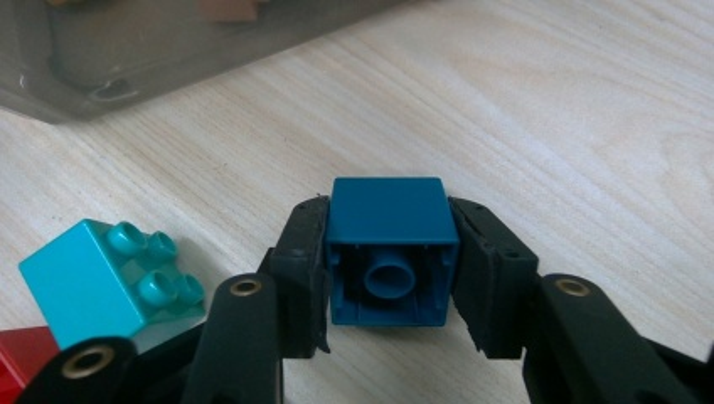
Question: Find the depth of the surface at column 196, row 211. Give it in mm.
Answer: In camera coordinates, the surface at column 196, row 211 has a depth of 121 mm.

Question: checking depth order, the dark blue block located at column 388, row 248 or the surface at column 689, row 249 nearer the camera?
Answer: The nearer to the camera, of the dark blue block located at column 388, row 248 and the surface at column 689, row 249, is the dark blue block located at column 388, row 248.

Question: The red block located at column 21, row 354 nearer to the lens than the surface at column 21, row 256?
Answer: yes

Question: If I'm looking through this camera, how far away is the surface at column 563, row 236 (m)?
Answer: The depth of the surface at column 563, row 236 is 0.114 m.

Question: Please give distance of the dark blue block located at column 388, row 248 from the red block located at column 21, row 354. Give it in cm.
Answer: Going straight from the dark blue block located at column 388, row 248 to the red block located at column 21, row 354 covers 9.8 cm.

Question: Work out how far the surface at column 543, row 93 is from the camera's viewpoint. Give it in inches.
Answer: Relative to the camera, the surface at column 543, row 93 sits at a depth of 5.0 in.

